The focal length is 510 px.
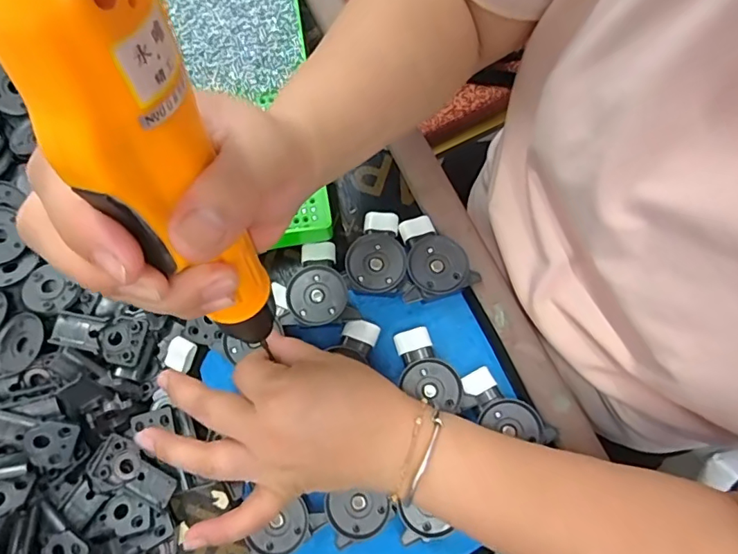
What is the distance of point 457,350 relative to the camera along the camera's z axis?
1.210 ft

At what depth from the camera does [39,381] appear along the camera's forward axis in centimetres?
36.6

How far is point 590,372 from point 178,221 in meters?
0.298

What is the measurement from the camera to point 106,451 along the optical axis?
1.178ft

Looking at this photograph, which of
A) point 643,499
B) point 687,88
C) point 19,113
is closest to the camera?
point 687,88

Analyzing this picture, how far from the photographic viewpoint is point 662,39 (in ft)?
0.732

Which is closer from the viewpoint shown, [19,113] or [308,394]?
[308,394]

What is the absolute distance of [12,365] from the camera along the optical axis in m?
0.352

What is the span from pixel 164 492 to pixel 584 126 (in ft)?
1.144

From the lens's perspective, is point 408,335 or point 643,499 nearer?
point 643,499

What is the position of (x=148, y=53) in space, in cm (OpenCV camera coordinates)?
(-5.1, -5.2, 11.8)

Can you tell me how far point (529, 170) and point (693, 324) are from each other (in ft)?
0.454

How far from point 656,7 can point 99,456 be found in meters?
0.422

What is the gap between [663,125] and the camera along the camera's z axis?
0.772 ft

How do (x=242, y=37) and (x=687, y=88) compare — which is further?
(x=242, y=37)

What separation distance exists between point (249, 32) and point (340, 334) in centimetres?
25.7

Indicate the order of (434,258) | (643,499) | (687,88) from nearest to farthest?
(687,88), (643,499), (434,258)

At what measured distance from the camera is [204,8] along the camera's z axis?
0.418 metres

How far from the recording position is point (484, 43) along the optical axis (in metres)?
0.326

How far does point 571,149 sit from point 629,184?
0.040 m

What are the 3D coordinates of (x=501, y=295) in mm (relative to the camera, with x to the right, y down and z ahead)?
(97, 13, 370)

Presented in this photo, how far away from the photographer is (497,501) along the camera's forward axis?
257mm

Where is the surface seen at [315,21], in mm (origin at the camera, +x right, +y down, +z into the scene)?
(-46, -218, 435)
